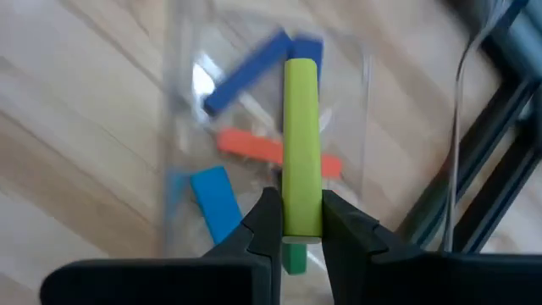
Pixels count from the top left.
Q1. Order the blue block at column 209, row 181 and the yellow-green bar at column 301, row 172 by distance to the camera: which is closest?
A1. That would be the yellow-green bar.

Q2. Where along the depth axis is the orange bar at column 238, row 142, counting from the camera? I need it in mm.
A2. 183 mm.

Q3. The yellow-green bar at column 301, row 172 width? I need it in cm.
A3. About 1.4 cm, judging by the image.

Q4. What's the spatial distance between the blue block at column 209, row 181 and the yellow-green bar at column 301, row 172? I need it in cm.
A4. 10.6 cm

